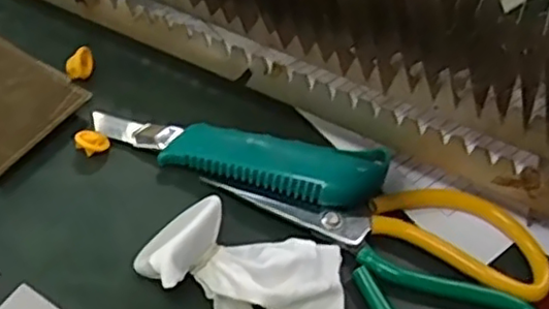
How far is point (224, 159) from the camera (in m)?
0.393
